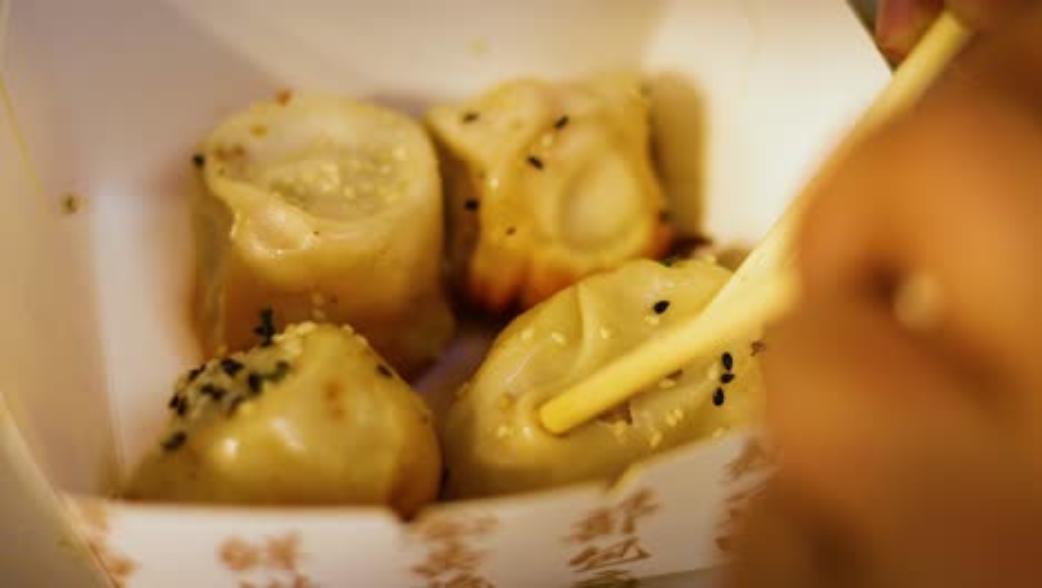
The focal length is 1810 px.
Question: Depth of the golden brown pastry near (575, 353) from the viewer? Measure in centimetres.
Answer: 31.0

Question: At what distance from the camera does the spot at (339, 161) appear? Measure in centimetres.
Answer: 34.1

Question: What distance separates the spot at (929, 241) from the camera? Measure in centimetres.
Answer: 17.7

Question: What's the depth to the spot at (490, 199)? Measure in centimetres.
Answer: 34.4

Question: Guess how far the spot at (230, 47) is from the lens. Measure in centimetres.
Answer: 35.7

